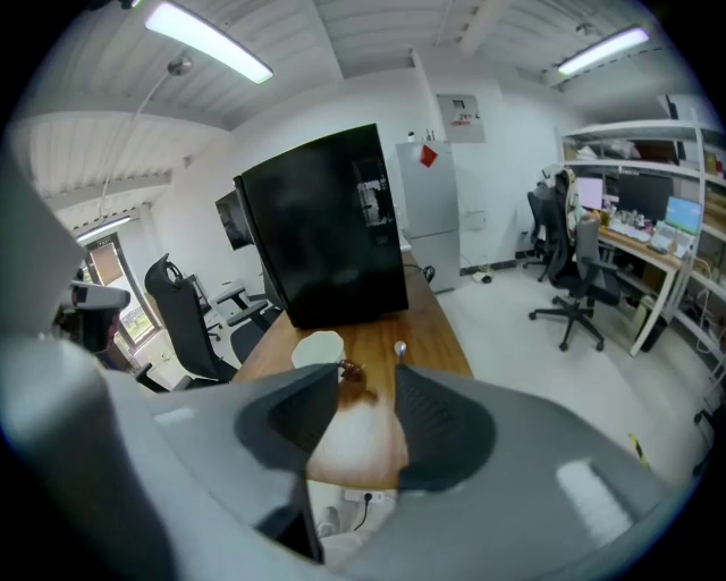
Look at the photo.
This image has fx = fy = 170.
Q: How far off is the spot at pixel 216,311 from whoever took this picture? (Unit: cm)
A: 239.5
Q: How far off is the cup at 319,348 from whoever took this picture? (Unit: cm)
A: 34.9
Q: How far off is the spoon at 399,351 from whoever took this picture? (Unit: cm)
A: 36.2
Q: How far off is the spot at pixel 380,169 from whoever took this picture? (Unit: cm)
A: 31.8
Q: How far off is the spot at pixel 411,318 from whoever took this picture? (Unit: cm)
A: 47.1
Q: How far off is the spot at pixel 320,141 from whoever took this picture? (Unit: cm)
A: 29.4
